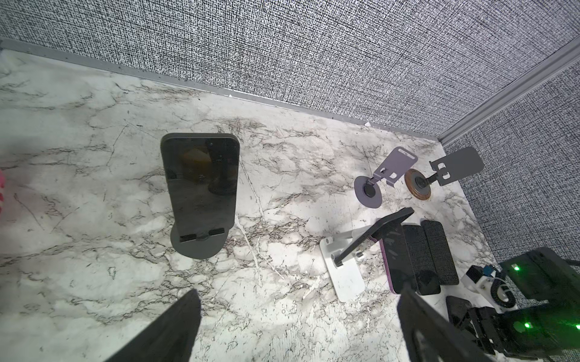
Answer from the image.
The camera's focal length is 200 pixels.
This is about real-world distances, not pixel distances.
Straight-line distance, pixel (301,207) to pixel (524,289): 39.1 cm.
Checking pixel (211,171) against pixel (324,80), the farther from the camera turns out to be pixel (324,80).
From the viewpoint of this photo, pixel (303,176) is 45.4 cm away.
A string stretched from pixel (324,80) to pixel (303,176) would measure 25.6 cm.
